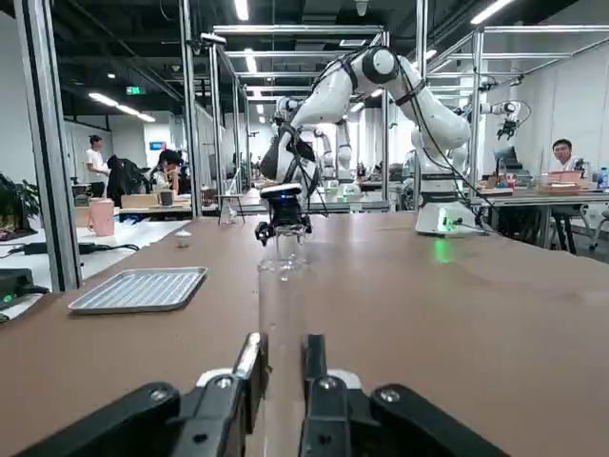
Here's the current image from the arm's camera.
Input: Who's closer to the camera, the surface at (375, 343) or the surface at (179, 226)?
Output: The surface at (375, 343).
Input: What distance separates the surface at (381, 237) from the camera?
Output: Around 123.7 cm.
Input: Estimate the camera's range to the surface at (446, 233).
Output: Around 124.3 cm.
Input: Where along the depth axis is the surface at (442, 329), counting from the camera?
Output: Around 52.5 cm.
Input: depth of the surface at (251, 262)
Output: Around 95.1 cm.
Input: What depth does the camera see the surface at (275, 269) at?
Output: Around 15.0 cm.
Input: how far is the surface at (446, 233) from the surface at (375, 343) in real life
Output: Around 85.7 cm.
